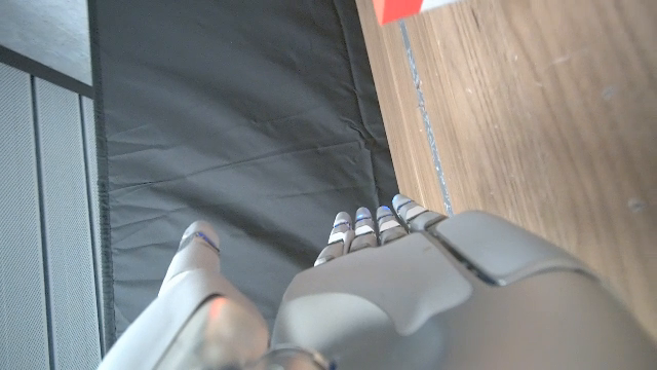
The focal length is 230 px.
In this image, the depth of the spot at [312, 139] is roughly 619 mm.
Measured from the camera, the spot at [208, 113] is 670 mm away.
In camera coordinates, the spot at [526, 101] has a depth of 142 mm.
